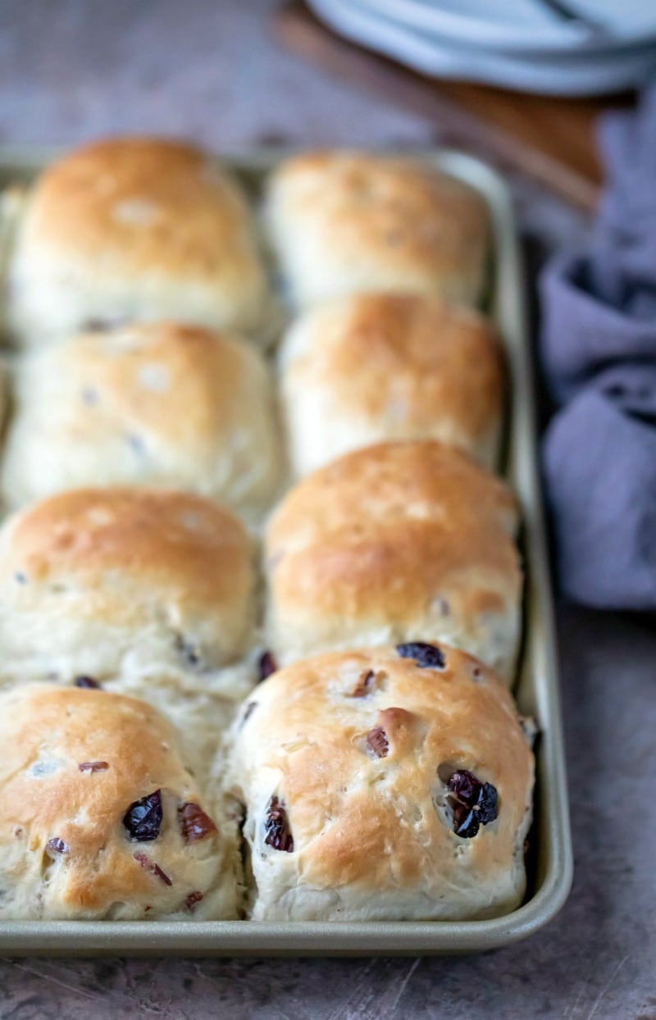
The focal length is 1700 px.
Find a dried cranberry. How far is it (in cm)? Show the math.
Pixel: (471, 803)
Opposite edges: (466, 769), (476, 833)
Size in pixels = √((476 - 466)² + (833 - 769)²) = 65 px
Real size ≈ 1.5 cm
Depth = focal length × real size / size in pixels = 1700 × 1.5 / 65 = 39.2 cm
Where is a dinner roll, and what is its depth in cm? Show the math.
Pixel: (384, 787)
Opposite edges: (232, 771), (530, 806)
Size in pixels = √((530 - 232)² + (806 - 771)²) = 300 px
Real size ≈ 7.0 cm
Depth = focal length × real size / size in pixels = 1700 × 7.0 / 300 = 39.7 cm
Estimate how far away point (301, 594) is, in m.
0.448
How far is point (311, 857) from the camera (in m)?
0.383
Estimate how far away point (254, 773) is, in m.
0.406
